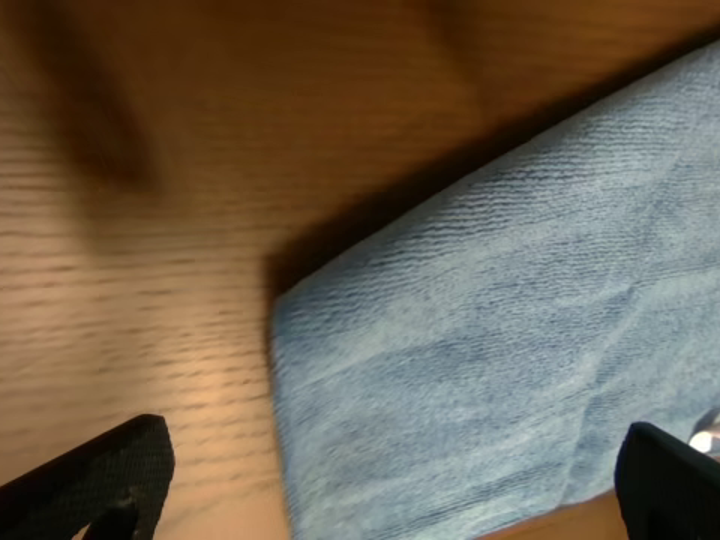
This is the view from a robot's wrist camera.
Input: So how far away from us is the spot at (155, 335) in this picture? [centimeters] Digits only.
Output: 14.7
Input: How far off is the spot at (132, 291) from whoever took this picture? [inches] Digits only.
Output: 5.5
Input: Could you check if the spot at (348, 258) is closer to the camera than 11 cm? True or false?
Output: false
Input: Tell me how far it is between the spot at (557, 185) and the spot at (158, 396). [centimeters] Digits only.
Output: 14.9
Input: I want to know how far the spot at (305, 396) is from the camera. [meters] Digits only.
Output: 0.168
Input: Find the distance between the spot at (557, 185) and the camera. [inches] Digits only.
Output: 6.5
